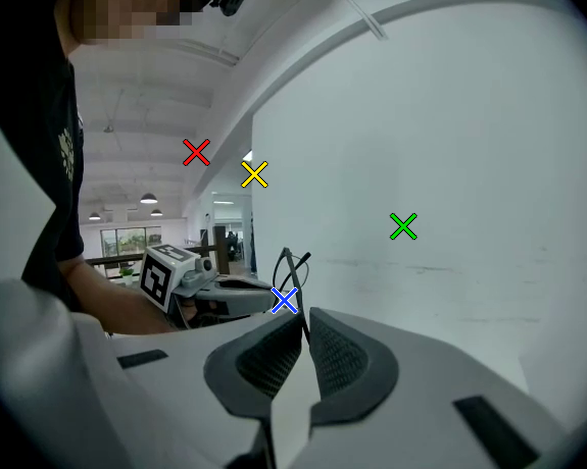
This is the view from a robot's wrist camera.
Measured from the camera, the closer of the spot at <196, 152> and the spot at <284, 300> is the spot at <284, 300>.
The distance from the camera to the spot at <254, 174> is 1004 millimeters.
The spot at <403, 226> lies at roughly 393 millimeters from the camera.
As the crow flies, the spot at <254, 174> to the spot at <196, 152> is 2761 millimeters.
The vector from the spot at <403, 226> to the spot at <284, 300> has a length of 736 millimeters.
